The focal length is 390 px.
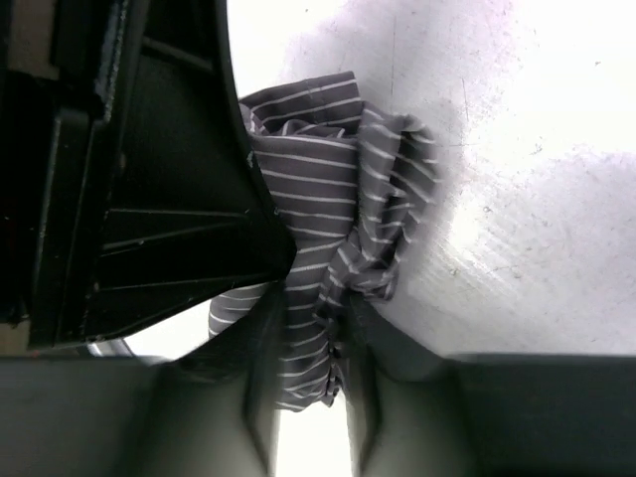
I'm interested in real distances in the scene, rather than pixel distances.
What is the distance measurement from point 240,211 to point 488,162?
0.264 ft

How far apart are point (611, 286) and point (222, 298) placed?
127mm

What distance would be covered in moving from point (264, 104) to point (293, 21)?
0.05m

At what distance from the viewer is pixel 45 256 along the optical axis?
6.7 centimetres

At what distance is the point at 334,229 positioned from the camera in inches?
5.46

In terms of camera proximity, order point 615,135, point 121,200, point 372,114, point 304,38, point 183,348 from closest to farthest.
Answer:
point 121,200
point 615,135
point 372,114
point 304,38
point 183,348

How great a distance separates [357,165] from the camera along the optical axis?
5.31 inches

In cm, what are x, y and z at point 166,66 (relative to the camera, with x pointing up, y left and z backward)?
(3.2, 2.8, -7.3)

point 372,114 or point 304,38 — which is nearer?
point 372,114

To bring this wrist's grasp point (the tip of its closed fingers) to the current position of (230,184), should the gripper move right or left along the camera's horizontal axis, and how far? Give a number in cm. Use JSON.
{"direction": "left", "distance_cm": 1.9}

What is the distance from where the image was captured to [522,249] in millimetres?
123

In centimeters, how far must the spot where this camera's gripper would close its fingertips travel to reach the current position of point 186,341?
12.3

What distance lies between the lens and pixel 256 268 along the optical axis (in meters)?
0.12

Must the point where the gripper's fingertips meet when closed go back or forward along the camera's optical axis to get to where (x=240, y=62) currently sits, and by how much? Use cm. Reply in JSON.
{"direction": "forward", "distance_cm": 3.4}

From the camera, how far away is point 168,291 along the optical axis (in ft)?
0.33

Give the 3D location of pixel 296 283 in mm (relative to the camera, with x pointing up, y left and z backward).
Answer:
(-17, 7, -140)

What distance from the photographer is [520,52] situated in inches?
4.61

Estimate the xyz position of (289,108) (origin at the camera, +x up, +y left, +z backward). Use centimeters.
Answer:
(4.6, 0.9, -14.0)

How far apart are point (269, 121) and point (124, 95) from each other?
79 millimetres

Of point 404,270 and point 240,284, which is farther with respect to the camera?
point 404,270

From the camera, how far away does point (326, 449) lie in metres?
0.18

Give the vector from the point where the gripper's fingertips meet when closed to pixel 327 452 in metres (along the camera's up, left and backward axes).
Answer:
(-0.082, -0.008, -0.031)

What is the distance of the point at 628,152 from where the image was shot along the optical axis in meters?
0.10

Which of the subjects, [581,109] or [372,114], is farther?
[372,114]

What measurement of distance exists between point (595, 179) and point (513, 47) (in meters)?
0.05

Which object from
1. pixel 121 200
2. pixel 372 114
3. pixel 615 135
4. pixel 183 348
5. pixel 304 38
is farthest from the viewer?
pixel 183 348
